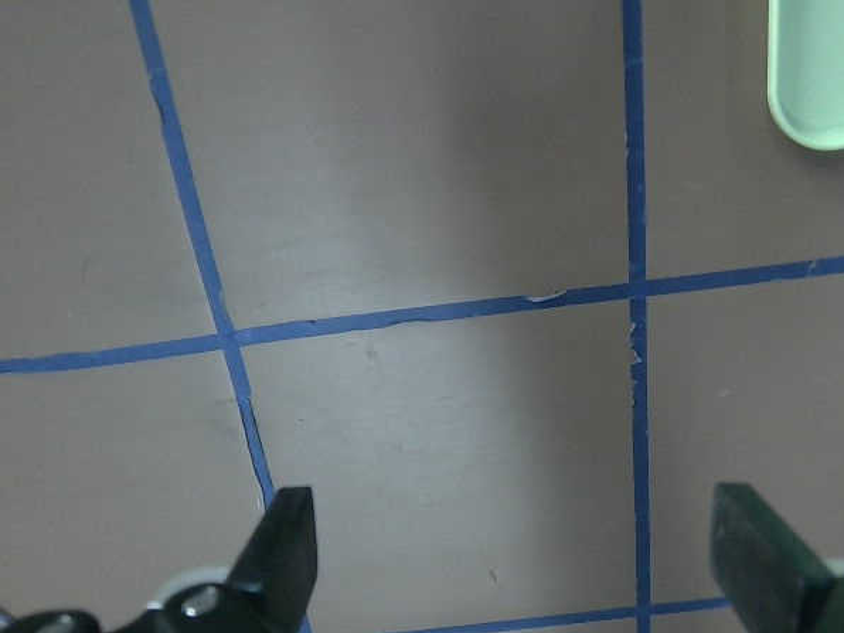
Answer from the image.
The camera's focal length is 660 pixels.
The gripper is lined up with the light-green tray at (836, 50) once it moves 173 millimeters right and 145 millimeters up.
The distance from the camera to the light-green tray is 336 millimeters.
